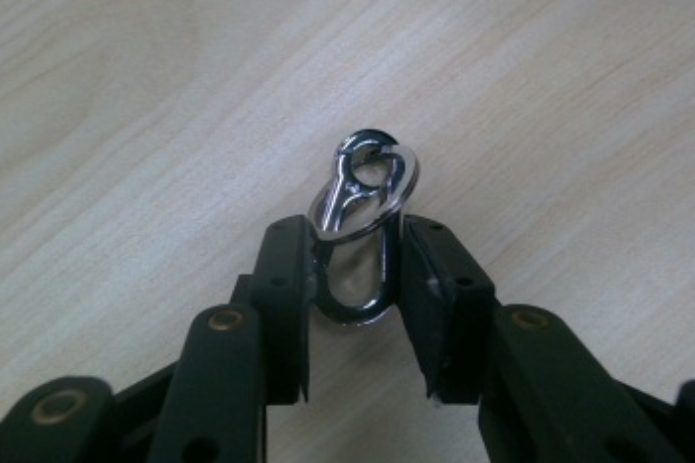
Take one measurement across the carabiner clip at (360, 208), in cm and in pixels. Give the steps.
Real size: about 5.0 cm
Edges: (340, 322), (375, 129)
Size in the image = sqrt((375 - 340)^2 + (322 - 129)^2) = 196 px
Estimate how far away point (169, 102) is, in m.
0.114
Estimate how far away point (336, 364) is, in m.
0.112
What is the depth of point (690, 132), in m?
0.118
